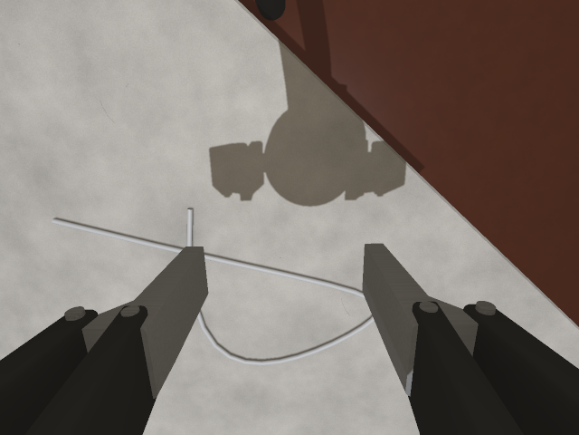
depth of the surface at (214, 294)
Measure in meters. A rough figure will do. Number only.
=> 0.28
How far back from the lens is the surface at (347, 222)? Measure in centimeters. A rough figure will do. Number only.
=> 25
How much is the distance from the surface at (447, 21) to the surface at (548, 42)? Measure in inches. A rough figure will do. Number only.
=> 13
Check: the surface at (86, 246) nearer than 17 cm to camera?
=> No.
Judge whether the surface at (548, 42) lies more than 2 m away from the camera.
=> No.
